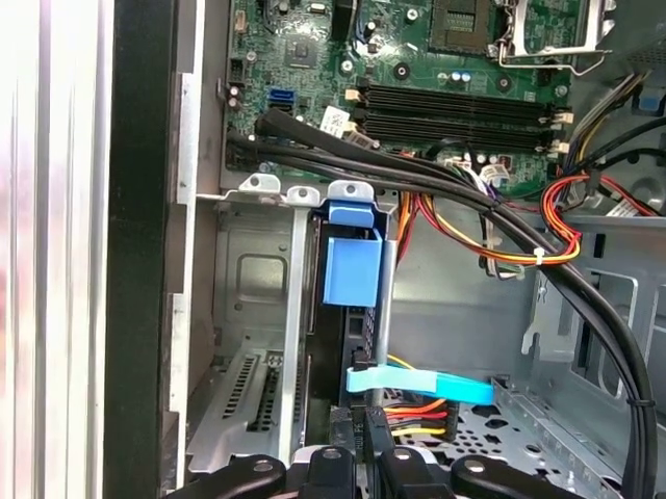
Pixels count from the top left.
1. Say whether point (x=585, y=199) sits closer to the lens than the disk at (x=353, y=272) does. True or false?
False
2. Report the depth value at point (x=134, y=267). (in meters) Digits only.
0.138
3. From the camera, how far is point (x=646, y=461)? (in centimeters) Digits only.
19.3
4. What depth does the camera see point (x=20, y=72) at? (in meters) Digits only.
0.290
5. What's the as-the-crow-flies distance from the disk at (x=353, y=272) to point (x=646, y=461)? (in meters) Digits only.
0.171
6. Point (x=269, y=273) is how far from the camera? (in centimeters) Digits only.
31.2
